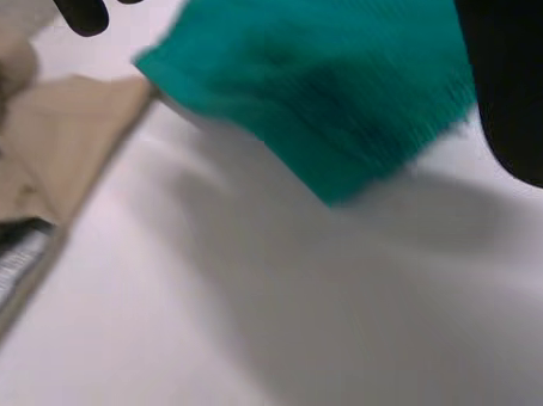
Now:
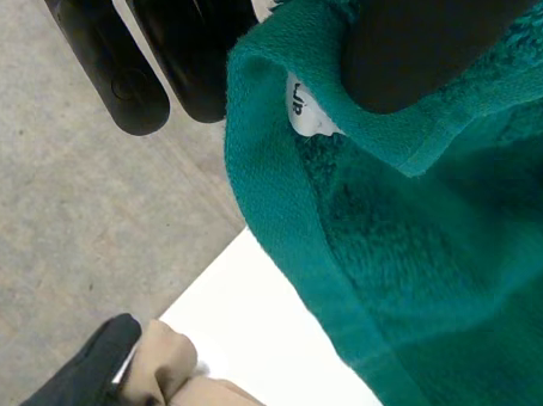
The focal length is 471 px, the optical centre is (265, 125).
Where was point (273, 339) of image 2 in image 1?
[131, 38]
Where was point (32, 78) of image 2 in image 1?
out of view
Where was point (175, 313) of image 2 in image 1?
hidden
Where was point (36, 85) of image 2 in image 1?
out of view
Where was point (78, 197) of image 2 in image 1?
out of view
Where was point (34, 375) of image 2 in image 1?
out of view
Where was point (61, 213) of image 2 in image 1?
out of view
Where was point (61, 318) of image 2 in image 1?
out of view
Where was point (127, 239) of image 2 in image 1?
out of view
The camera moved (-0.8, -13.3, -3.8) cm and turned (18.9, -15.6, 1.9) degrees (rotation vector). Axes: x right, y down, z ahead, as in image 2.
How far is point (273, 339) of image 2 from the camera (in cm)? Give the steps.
Same point in image 1: (131, 38)
Lens distortion: small
Without the rotation = (131, 38) rotated by (-18.9, 15.6, -1.9) degrees = (264, 198)
Shift in y = 198 - 339 = -141 px
Pixels from centre = 198 - 125 = 73 px
Depth = (focal length × move down - pixels from centre × move ahead) / shift = (471 × (-13.3) - 73 × (-3.8)) / (-141) = (-6264.3 - (-277.4)) / (-141) = -5986.9 / (-141) = 42.5 cm
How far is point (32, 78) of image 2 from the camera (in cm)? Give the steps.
Same point in image 1: out of view, so can't triangulate
Depth by eye ≈ 63.1 cm
